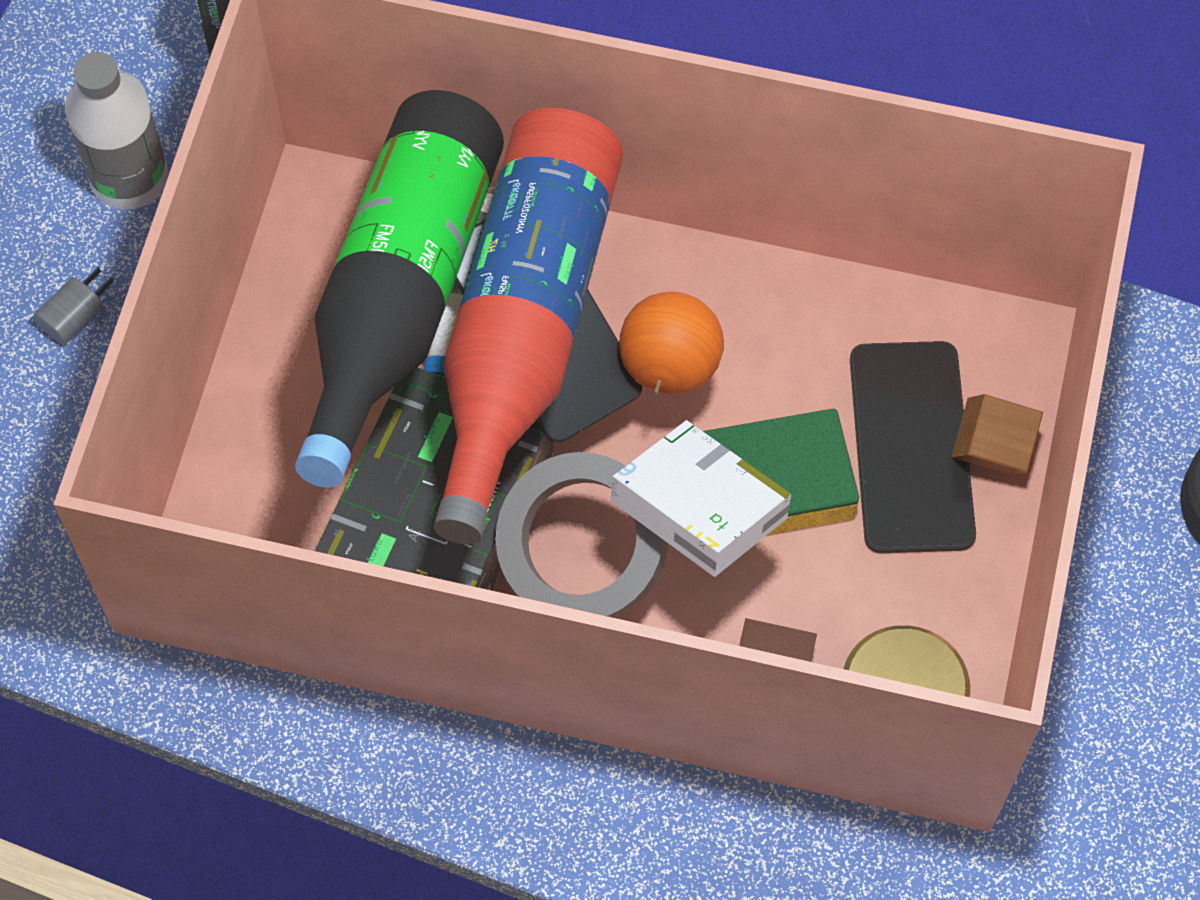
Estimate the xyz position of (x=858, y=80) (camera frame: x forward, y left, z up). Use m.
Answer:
(2.692, -0.260, 0.372)

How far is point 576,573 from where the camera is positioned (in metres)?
1.822

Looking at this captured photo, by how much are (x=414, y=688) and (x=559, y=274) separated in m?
0.293

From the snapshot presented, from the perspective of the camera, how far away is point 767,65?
8.856 feet

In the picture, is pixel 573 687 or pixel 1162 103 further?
pixel 1162 103

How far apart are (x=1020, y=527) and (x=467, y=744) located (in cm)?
40.7

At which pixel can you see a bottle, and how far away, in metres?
(115, 133), 1.851 metres

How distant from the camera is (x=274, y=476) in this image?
185.1 centimetres

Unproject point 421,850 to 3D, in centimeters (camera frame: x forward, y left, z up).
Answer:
(174.7, 11.7, -26.2)

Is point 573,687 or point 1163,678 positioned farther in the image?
point 1163,678

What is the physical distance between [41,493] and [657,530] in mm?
448

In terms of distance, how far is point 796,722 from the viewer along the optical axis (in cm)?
164.6

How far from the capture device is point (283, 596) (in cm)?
165.9

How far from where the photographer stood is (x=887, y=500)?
1.835m

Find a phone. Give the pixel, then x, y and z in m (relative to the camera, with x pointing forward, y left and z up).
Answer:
(911,447), at (1.852, -0.216, 0.002)

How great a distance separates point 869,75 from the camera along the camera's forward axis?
2695 millimetres

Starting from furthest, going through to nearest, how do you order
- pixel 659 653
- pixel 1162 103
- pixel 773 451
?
pixel 1162 103
pixel 773 451
pixel 659 653

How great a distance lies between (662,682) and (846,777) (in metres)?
0.160

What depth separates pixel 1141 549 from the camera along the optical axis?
6.013 feet
